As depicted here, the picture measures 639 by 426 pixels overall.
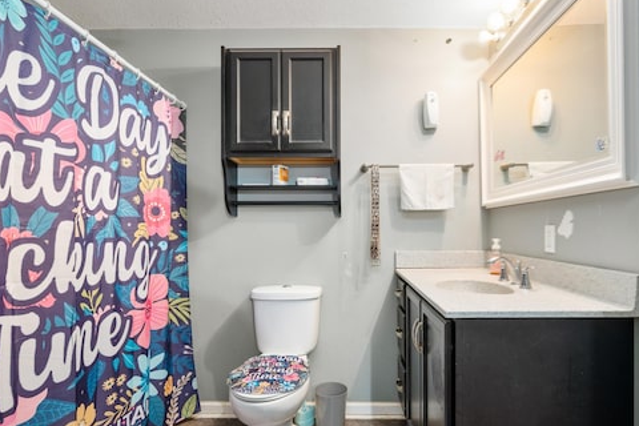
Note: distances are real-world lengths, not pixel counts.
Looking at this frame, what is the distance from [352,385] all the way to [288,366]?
0.61 metres

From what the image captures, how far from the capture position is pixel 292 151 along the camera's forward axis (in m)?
1.80

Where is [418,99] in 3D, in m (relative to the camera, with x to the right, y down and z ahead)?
(0.60, -0.68, 1.95)

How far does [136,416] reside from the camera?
157cm

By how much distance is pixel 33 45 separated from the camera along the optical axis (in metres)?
1.15

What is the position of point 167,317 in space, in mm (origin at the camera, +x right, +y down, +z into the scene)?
(-766, 539, 1764)

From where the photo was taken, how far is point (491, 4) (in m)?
1.73

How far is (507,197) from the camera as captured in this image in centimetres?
156

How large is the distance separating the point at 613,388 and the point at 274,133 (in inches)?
66.5

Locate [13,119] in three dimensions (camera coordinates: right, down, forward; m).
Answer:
(-0.89, -0.27, 1.08)

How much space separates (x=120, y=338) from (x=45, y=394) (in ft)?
1.10

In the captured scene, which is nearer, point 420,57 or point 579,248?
point 579,248

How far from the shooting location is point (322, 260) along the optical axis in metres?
1.96

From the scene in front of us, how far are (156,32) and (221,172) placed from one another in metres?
0.93

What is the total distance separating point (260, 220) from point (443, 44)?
4.96 ft

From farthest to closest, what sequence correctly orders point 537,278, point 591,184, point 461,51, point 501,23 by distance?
1. point 461,51
2. point 501,23
3. point 537,278
4. point 591,184

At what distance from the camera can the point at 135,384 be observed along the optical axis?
155 centimetres

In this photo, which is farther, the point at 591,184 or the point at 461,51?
the point at 461,51

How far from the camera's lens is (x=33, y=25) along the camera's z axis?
115 cm

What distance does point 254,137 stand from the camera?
71.7 inches

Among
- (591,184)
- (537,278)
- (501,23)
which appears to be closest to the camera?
(591,184)

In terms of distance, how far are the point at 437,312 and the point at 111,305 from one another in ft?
4.24

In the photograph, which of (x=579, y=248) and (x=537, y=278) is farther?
(x=537, y=278)
